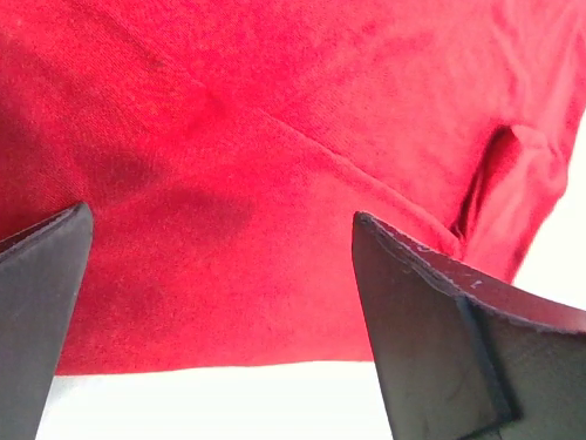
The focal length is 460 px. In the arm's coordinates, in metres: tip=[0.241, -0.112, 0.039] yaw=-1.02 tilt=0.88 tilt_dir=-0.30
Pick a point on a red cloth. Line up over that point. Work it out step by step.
Red cloth: pixel (233, 65)
Where the gripper would land: (162, 189)
Gap right in the picture ≈ 0.038 m
Gap up in the picture ≈ 0.042 m
Picture right, in the arm's axes = (cos(yaw), sin(yaw)) = (cos(-1.02), sin(-1.02)) = (0.523, -0.852)
Picture up, in the arm's axes = (-sin(yaw), cos(yaw)) = (0.852, 0.523)
Move = gap right · picture right + gap up · picture up = 0.038 · (0.523, -0.852) + 0.042 · (0.852, 0.523) = (0.056, -0.010) m
Goal = tip + move = (0.241, -0.112) + (0.056, -0.010) = (0.297, -0.122) m
Distance to move = √(0.056² + (-0.010)²) = 0.057 m
Lined up to begin with (within 0.02 m)? 0.057 ≥ 0.02, so no
